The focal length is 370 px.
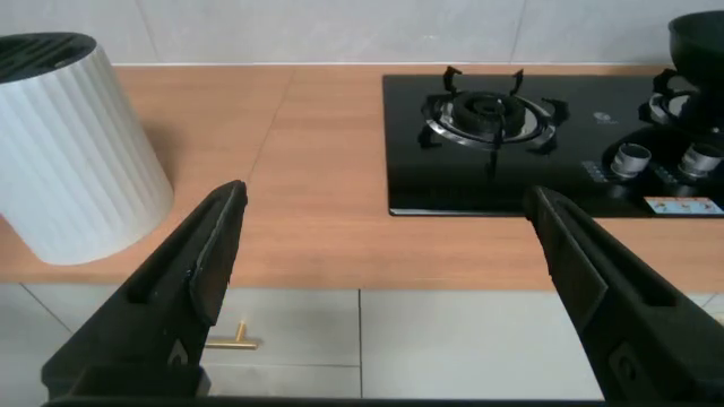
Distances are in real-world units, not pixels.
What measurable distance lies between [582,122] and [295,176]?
18.38 inches

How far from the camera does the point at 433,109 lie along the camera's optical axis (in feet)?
2.021

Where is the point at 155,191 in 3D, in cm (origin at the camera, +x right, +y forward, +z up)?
(-24.4, 44.7, 1.2)

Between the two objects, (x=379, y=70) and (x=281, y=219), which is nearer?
(x=281, y=219)

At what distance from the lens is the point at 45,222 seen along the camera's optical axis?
0.372 metres

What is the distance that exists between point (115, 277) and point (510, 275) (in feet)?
1.376

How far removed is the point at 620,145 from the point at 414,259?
389 millimetres

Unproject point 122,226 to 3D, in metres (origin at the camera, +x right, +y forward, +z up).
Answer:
(-0.264, 0.415, -0.028)

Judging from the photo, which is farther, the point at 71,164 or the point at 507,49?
the point at 507,49

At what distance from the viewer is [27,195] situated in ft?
1.143

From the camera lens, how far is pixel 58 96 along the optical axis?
321mm

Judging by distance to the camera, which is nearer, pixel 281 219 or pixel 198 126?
pixel 281 219

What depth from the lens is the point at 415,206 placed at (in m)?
0.455

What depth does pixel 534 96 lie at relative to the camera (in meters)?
0.656

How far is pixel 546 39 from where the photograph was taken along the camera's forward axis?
2.659 feet

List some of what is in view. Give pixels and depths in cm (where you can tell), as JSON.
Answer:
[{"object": "brass handle", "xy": [236, 345]}, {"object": "holder", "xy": [68, 147], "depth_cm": 34.3}]

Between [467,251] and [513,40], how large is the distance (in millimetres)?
613

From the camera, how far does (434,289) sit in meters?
0.394
